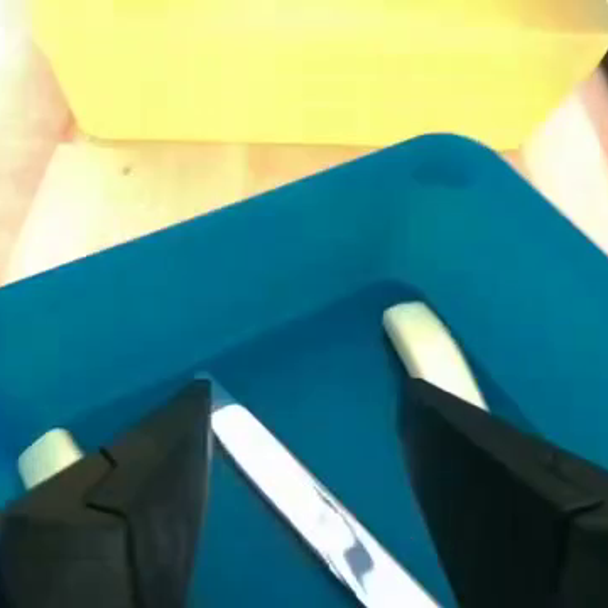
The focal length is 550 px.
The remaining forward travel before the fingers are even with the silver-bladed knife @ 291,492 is 2.0 inches.
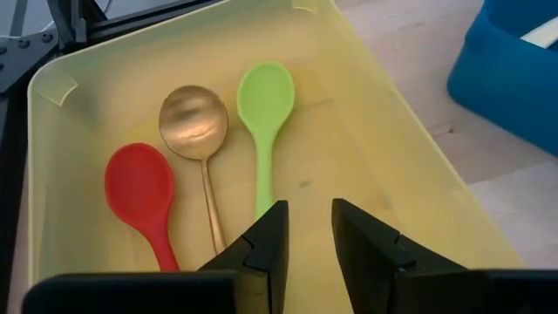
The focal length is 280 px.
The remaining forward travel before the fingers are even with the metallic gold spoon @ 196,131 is 3.7 inches.
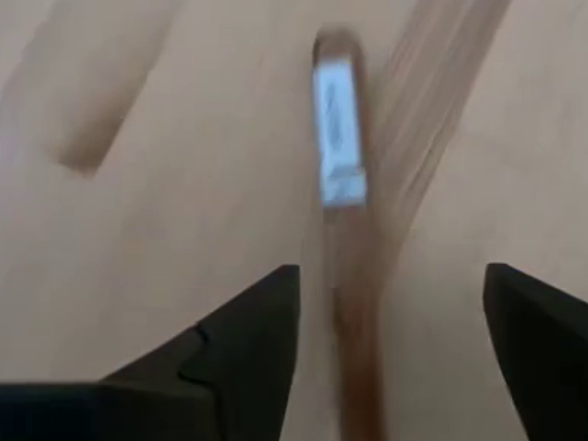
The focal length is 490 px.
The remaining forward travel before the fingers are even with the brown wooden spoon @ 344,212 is 1.9 inches.
